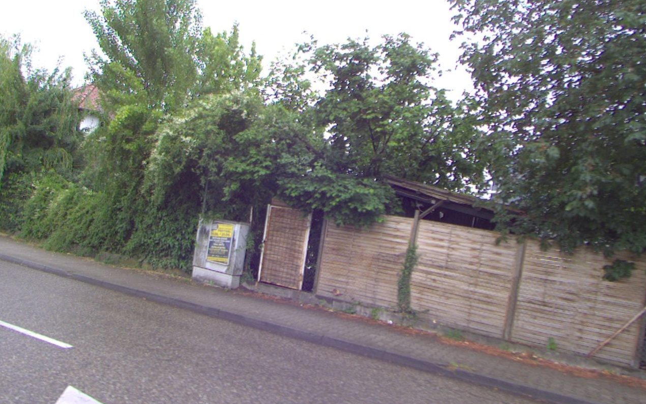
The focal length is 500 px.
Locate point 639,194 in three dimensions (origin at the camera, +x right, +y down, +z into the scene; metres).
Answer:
(4.78, -0.09, 7.92)

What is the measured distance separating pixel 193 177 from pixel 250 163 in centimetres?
182

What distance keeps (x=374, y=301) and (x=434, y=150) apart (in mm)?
4143

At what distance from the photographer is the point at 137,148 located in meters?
12.3

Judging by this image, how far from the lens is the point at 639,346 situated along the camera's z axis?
786 centimetres

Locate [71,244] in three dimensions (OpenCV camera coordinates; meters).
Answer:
(-7.19, 1.17, 13.91)

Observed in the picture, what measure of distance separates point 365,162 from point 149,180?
4.89m

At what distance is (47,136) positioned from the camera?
1770 centimetres

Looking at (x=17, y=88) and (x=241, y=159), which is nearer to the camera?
(x=241, y=159)

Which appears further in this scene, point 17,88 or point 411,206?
point 17,88

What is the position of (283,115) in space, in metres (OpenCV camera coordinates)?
(-0.92, -1.89, 11.51)

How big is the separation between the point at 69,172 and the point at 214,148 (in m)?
10.1

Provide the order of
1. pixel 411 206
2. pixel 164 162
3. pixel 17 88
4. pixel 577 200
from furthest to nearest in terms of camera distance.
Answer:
pixel 17 88, pixel 411 206, pixel 164 162, pixel 577 200

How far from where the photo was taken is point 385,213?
10167 millimetres

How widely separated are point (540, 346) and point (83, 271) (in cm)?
931

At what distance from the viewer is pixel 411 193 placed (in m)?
10.9

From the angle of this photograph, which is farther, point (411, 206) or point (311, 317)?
point (411, 206)

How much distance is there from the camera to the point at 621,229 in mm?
7856

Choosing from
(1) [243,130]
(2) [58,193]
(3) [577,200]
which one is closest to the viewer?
(3) [577,200]

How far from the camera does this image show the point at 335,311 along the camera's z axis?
985 centimetres

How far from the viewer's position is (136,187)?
1258 cm

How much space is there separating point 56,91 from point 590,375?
18.5 metres

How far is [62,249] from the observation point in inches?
547
